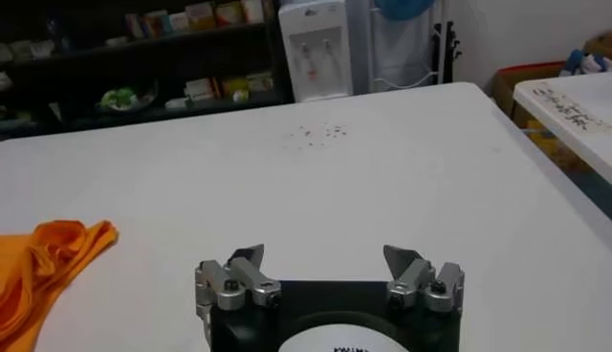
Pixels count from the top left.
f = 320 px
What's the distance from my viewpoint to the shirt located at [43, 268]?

378 millimeters or so.

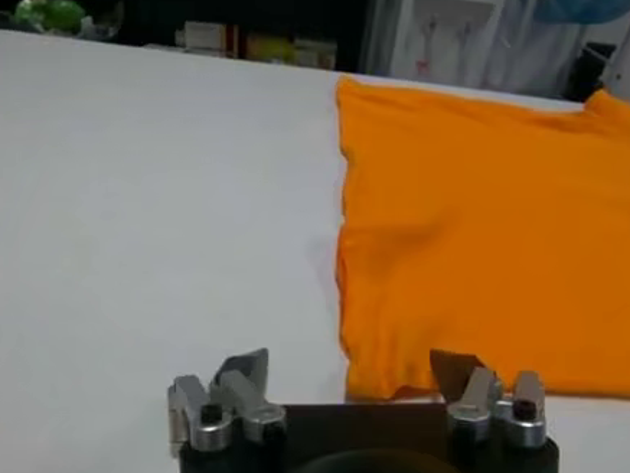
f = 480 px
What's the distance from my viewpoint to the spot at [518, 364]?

241 millimeters or so.

